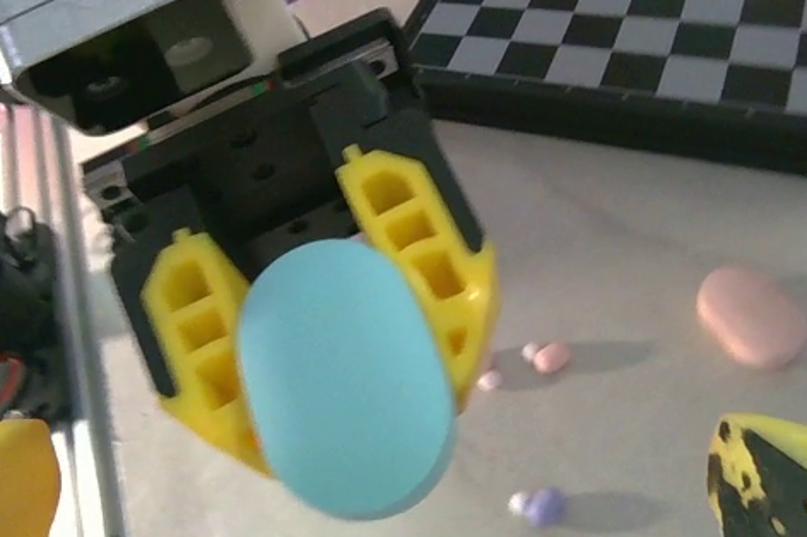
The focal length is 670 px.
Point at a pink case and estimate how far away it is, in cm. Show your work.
Position in the image: (751, 315)
Endpoints: (721, 345), (780, 286)
Apparent span = √((780 - 721)² + (345 - 286)²) = 83 px
True span ≈ 4.7 cm
Distance from the camera = focal length × true span / apparent span = 670 × 4.7 / 83 = 37.9 cm
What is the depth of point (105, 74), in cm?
12.6
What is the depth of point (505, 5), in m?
0.566
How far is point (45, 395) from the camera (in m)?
0.479
